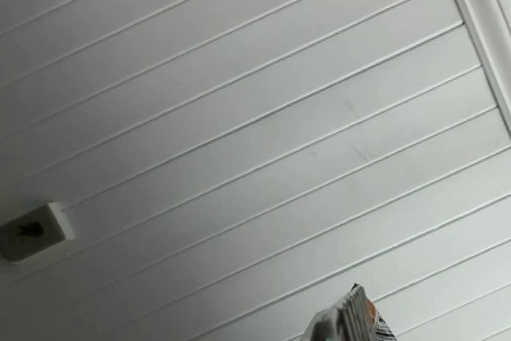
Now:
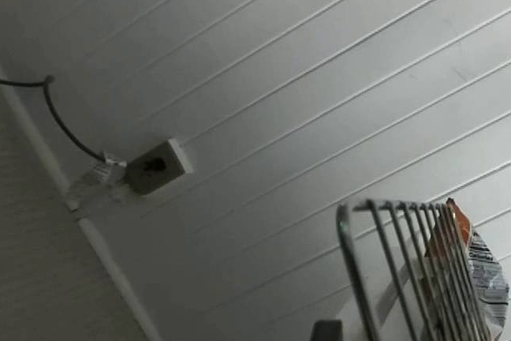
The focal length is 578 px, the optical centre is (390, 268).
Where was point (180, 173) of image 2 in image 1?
[59, 239]
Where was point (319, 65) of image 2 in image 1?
[220, 137]
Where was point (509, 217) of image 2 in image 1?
[405, 293]
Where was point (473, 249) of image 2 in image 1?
[379, 334]
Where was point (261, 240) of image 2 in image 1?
[148, 312]
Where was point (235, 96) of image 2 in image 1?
[128, 162]
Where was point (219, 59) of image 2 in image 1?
[112, 124]
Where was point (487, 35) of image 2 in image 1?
[387, 120]
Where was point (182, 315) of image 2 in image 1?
out of view
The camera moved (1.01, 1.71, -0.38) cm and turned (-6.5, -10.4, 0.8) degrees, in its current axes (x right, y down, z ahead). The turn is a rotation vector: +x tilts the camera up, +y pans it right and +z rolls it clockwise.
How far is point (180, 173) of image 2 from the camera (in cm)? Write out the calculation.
In image 1: (59, 239)
Lens distortion: small
With the camera's turn undone = (59, 239) rotated by (6.5, 10.4, -0.8) degrees = (183, 181)
Parallax in y = 181 - 173 = 8 px, too small to triangulate
Estimated depth ≈ 113.7 cm
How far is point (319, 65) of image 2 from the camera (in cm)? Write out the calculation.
In image 1: (220, 137)
Lens distortion: small
With the camera's turn undone = (220, 137) rotated by (6.5, 10.4, -0.8) degrees = (324, 74)
Parallax in y = 74 - 65 = 9 px, too small to triangulate
Estimated depth ≈ 108.8 cm
